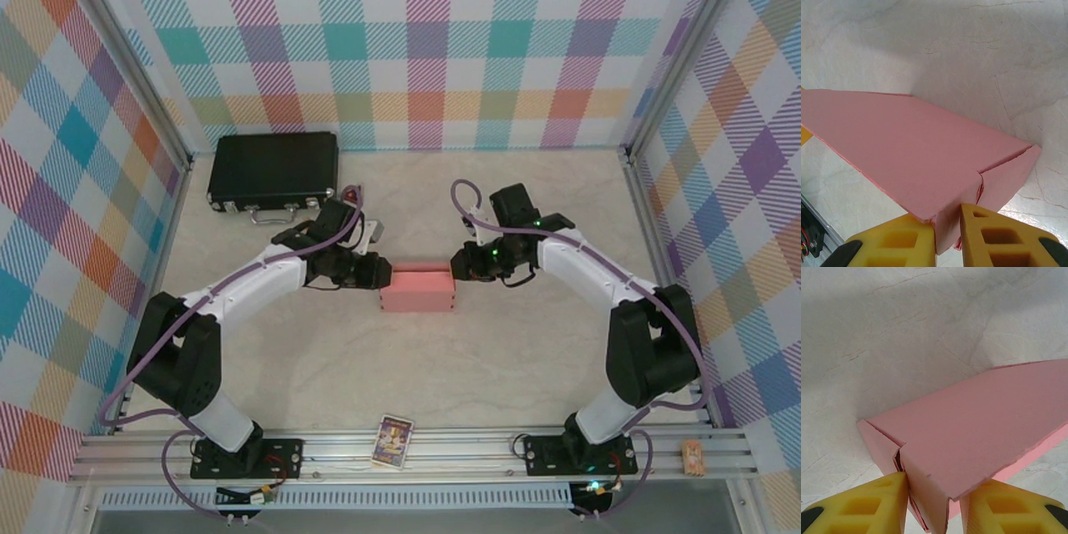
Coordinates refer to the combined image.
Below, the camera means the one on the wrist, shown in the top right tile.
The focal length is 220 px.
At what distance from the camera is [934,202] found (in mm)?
81

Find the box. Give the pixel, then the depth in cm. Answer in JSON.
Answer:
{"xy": [909, 149], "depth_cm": 11.7}

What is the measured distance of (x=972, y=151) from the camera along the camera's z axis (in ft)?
0.441

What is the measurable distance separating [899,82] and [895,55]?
3.2 centimetres

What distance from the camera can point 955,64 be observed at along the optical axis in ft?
0.715

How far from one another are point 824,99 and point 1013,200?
0.580 ft

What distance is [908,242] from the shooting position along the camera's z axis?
71 millimetres

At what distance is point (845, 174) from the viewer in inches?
14.24

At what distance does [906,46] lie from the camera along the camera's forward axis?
0.256 meters

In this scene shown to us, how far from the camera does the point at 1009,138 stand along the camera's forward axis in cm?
18.1

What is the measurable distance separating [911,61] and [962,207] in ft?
0.676

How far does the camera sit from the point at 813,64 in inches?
15.49

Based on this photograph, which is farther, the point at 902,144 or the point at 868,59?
the point at 868,59

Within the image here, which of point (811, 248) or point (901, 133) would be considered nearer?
point (901, 133)

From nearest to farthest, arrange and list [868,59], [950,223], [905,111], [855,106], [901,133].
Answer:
[950,223]
[901,133]
[855,106]
[905,111]
[868,59]

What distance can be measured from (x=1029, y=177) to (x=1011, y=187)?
0.036 meters

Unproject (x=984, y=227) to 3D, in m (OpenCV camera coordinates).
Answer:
(0.016, 0.030, 0.069)

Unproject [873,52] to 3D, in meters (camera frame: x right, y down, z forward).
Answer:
(-0.080, -0.107, 0.292)
